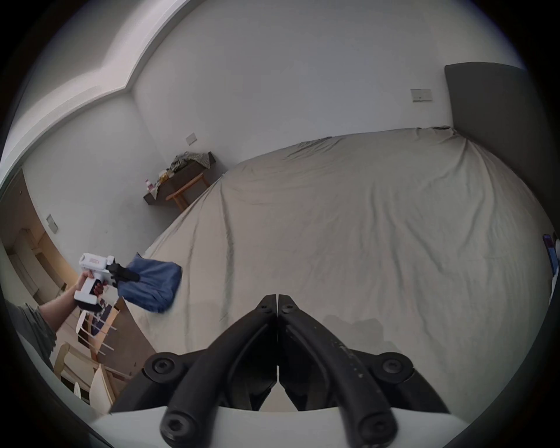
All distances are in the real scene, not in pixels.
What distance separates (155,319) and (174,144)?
2.122 m

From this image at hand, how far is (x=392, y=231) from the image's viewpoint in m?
0.328

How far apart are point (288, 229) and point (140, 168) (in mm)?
2417

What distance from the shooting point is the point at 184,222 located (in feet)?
2.870

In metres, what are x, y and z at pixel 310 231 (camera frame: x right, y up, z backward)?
(0.080, -0.019, -0.436)

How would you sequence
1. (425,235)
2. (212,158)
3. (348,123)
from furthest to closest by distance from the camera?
(212,158), (348,123), (425,235)

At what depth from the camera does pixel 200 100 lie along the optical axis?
121.0 cm

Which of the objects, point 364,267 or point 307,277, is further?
point 307,277

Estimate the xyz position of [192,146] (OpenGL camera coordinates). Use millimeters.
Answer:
(-1034, 922, -1643)

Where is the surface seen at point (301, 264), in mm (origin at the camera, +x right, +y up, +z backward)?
(47, -91, -364)

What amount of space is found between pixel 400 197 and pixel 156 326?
2.691ft

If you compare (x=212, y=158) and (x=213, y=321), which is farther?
(x=212, y=158)

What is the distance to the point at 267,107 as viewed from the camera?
3.741 ft

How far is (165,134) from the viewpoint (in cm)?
161.2

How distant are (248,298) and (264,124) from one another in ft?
4.530

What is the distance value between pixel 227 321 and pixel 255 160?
4.377 feet

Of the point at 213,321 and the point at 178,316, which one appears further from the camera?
the point at 178,316

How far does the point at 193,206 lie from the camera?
105.9 cm

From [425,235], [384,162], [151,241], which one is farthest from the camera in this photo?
[151,241]

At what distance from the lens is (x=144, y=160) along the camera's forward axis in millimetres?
1697

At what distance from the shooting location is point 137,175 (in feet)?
5.386

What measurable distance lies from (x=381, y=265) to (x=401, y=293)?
0.071 m

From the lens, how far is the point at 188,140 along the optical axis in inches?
62.73
